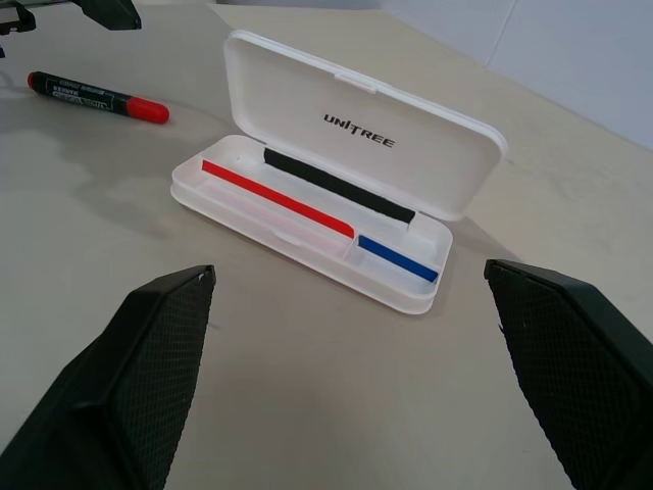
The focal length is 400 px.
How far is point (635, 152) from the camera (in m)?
0.542
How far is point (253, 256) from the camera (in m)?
0.252
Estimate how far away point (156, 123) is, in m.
0.349
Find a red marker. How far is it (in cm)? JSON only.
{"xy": [97, 95], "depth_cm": 33.8}
